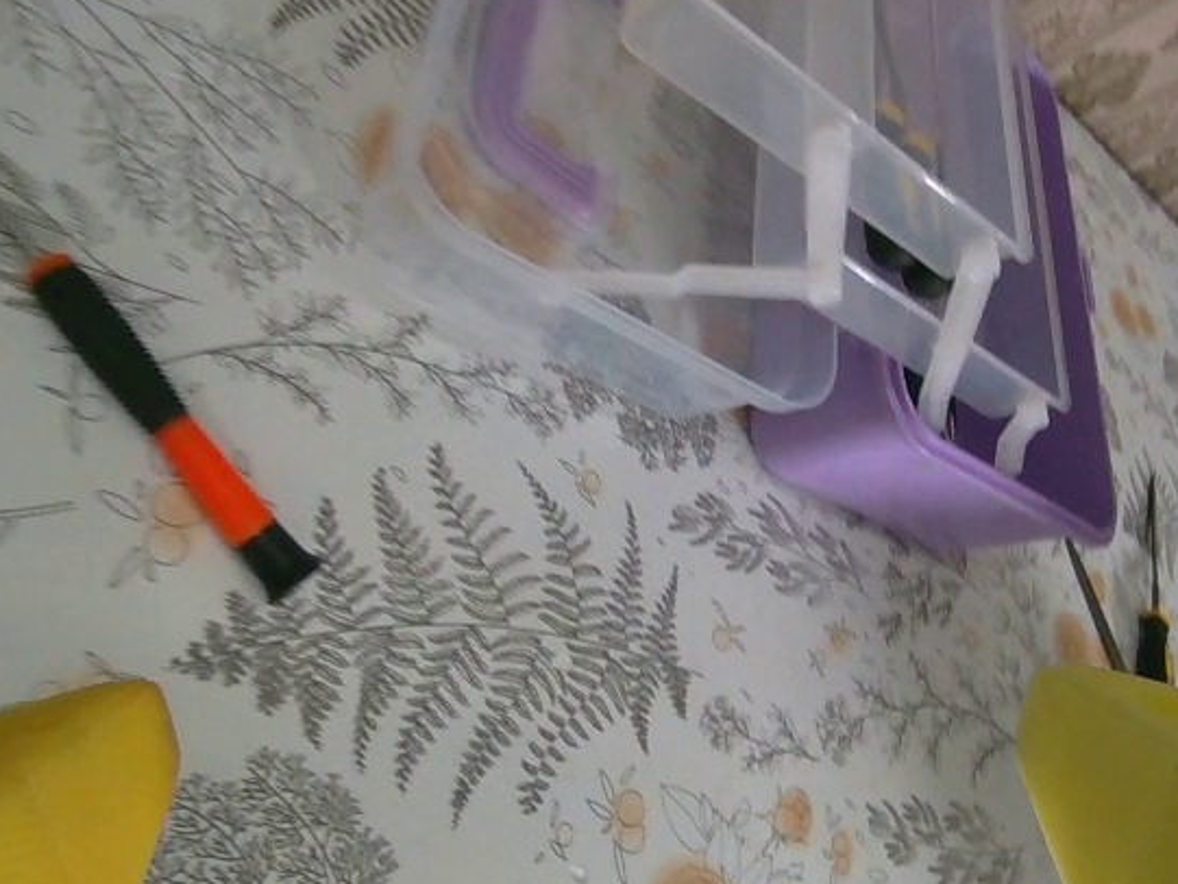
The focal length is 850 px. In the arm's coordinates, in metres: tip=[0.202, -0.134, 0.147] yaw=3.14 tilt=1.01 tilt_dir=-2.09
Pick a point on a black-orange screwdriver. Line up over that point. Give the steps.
Black-orange screwdriver: pixel (170, 440)
Going straight down, the gripper lands at: (231, 729)
Offset right in the image ≈ -0.025 m
Offset up in the image ≈ 0.062 m
Image right, in the arm's axes = (cos(yaw), sin(yaw)) = (cos(3.14), sin(3.14)) = (-1.000, 0.002)
Image up, in the arm's axes = (-sin(yaw), cos(yaw)) = (-0.002, -1.000)
Move = offset right × image right + offset up × image up = -0.025 × (-1.000, 0.002) + 0.062 × (-0.002, -1.000) = (0.025, -0.062) m
New position = tip + move = (0.202, -0.134) + (0.025, -0.062) = (0.227, -0.196) m
Length of the move = √(0.025² + (-0.062)²) = 0.067 m
Lined up to begin with (within 0.02 m)? 0.067 ≥ 0.02, so no
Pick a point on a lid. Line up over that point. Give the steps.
Lid: pixel (704, 144)
Going straight down, the gripper lands at: (231, 729)
Offset right in the image ≈ 0.165 m
Offset up in the image ≈ 0.235 m
Image right, in the arm's axes = (cos(yaw), sin(yaw)) = (cos(3.14), sin(3.14)) = (-1.000, 0.002)
Image up, in the arm's axes = (-sin(yaw), cos(yaw)) = (-0.002, -1.000)
Move = offset right × image right + offset up × image up = 0.165 × (-1.000, 0.002) + 0.235 × (-0.002, -1.000) = (-0.165, -0.235) m
New position = tip + move = (0.202, -0.134) + (-0.165, -0.235) = (0.037, -0.369) m
Length of the move = √((-0.165)² + (-0.235)²) = 0.287 m
Lined up to begin with (within 0.02 m)? 0.287 ≥ 0.02, so no
